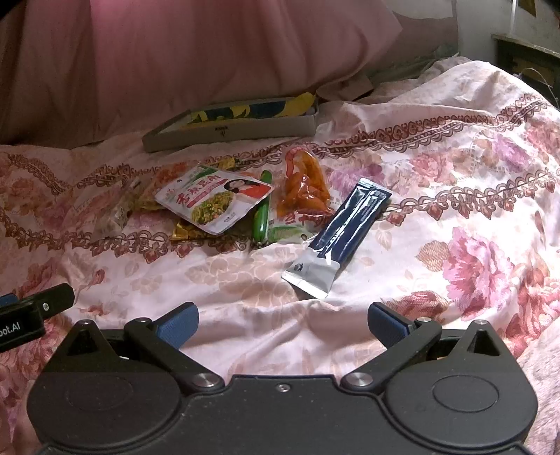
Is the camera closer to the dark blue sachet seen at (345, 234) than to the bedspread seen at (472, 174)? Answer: yes
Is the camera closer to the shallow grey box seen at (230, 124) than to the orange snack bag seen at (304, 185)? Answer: no
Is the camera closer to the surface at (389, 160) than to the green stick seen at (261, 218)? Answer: no
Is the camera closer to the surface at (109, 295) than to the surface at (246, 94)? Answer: yes
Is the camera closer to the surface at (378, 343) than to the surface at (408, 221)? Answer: yes
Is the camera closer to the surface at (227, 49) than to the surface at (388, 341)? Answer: no
